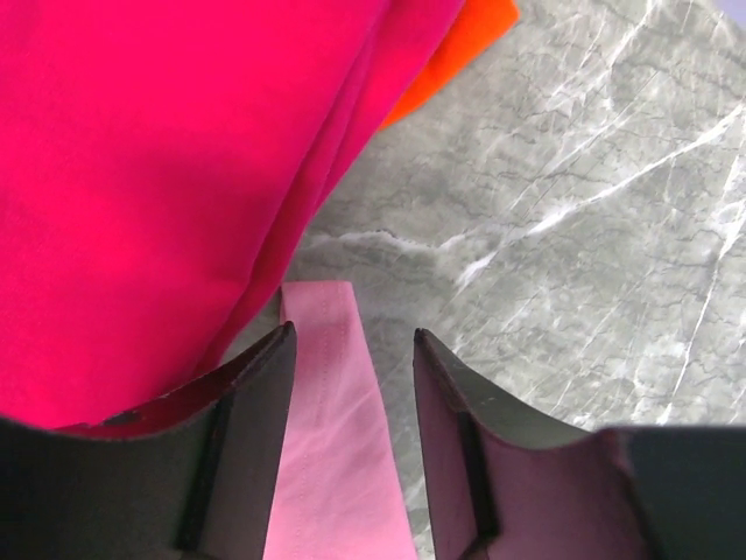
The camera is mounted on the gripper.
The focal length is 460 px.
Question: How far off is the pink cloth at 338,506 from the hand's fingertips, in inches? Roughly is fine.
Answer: 4 in.

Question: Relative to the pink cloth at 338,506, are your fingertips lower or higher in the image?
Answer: Higher.

